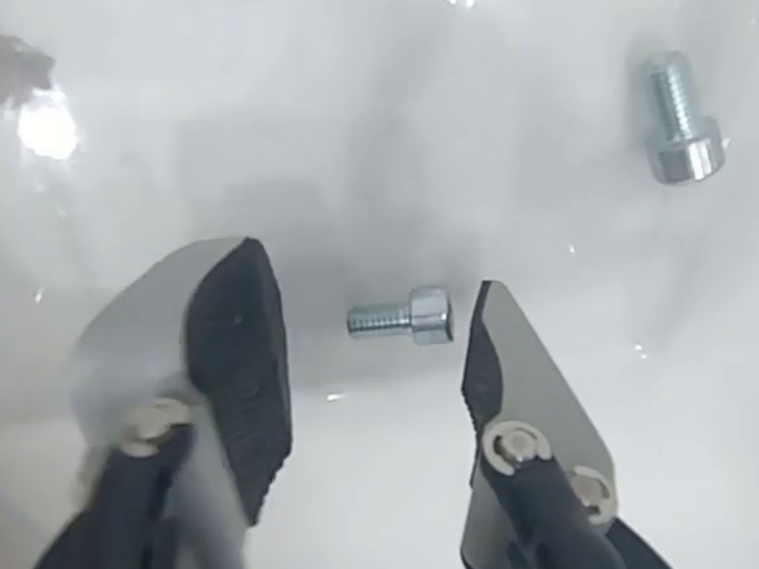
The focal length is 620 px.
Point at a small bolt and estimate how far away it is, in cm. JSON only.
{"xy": [685, 149], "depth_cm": 12.7}
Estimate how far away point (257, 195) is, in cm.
13.9
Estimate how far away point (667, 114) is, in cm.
12.7
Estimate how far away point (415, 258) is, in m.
0.150
